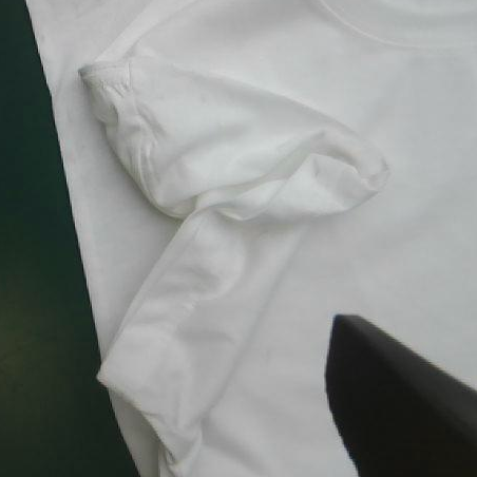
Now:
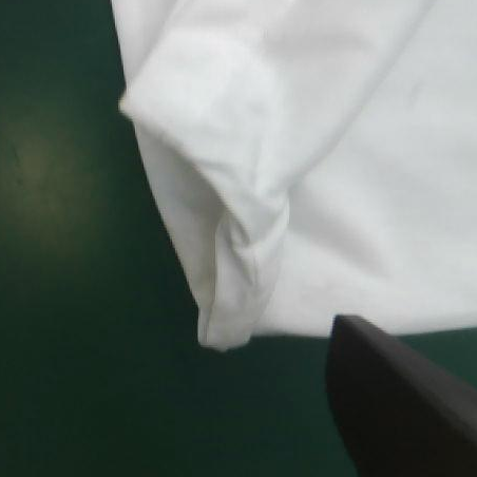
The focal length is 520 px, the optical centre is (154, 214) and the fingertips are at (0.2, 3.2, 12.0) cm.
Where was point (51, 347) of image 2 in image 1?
out of view
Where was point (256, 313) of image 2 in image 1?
out of view
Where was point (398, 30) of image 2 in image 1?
[245, 330]
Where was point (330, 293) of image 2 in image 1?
out of view
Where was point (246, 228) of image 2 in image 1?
[173, 454]
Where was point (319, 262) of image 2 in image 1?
[225, 468]
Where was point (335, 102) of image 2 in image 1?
[218, 370]
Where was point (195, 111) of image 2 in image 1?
[140, 380]
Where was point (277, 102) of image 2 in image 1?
[187, 369]
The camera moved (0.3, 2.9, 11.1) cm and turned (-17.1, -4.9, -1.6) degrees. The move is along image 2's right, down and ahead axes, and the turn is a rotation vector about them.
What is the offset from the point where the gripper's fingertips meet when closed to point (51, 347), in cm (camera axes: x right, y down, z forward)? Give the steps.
Match in image 1: out of view, so can't triangulate
Depth by eye ≈ 20.3 cm
Right of the camera = (x - centre x) × depth / focal length = (51 - 154) × 20.3 / 520 = -4.0 cm
Down from the camera = (y - centre y) × depth / focal length = (347 - 214) × 20.3 / 520 = 5.2 cm
Offset = (right, down, depth) - fingertips = (-4.0, 5.2, 20.3) - (0.2, 3.2, 12.0) = (-4.2, 2.0, 8.3) cm
Is that point where the fingertips would close? no
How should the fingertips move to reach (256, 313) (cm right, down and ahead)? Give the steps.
Match in image 1: out of view, so can't triangulate
Depth by eye ≈ 16.6 cm
Right of the camera = (x - centre x) × depth / focal length = (256 - 154) × 16.6 / 520 = 3.3 cm
Down from the camera = (y - centre y) × depth / focal length = (313 - 214) × 16.6 / 520 = 3.2 cm
Offset = (right, down, depth) - fingertips = (3.3, 3.2, 16.6) - (0.2, 3.2, 12.0) = (3.1, 0.0, 4.6) cm
Is that point where the fingertips would close? no
